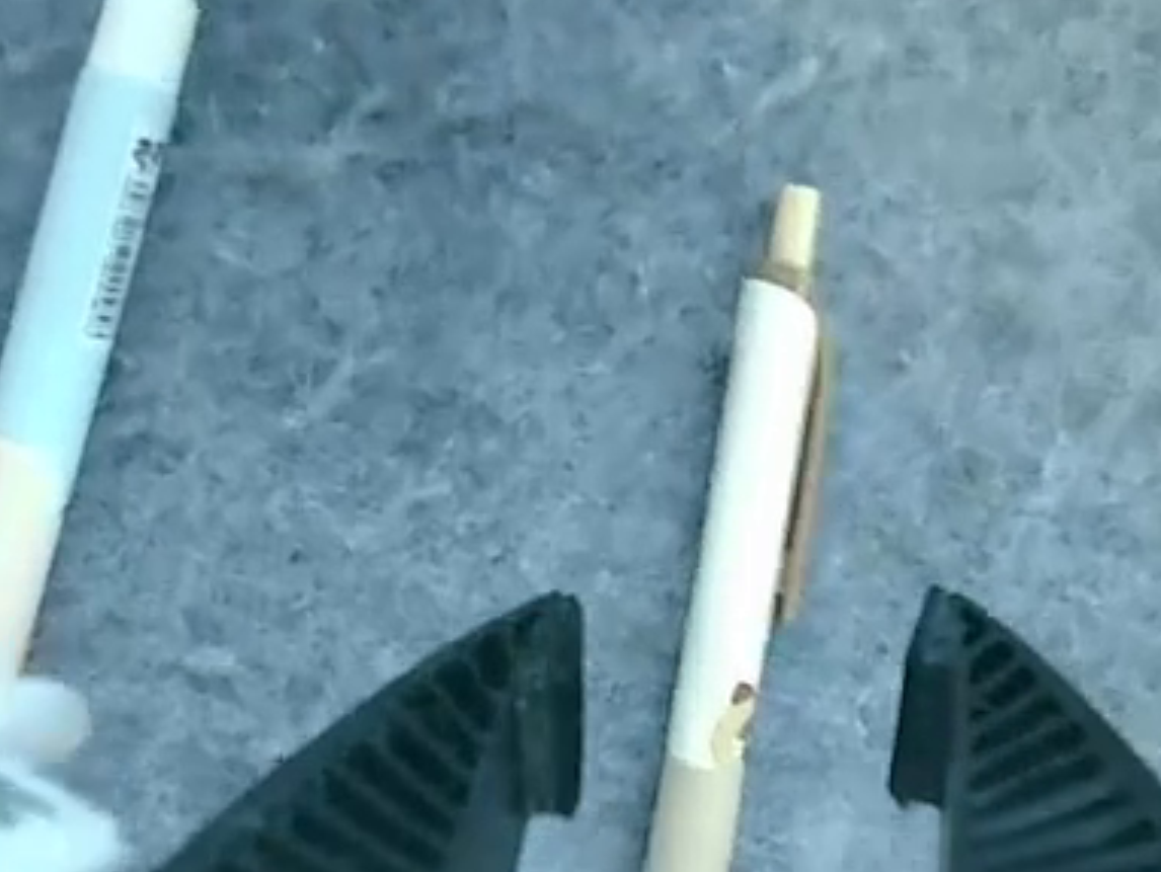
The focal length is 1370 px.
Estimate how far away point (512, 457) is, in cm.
18.5
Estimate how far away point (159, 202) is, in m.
0.183
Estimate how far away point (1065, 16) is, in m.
0.186
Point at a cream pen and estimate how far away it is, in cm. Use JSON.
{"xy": [767, 408], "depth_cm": 17.8}
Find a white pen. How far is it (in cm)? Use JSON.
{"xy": [56, 344], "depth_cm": 17.7}
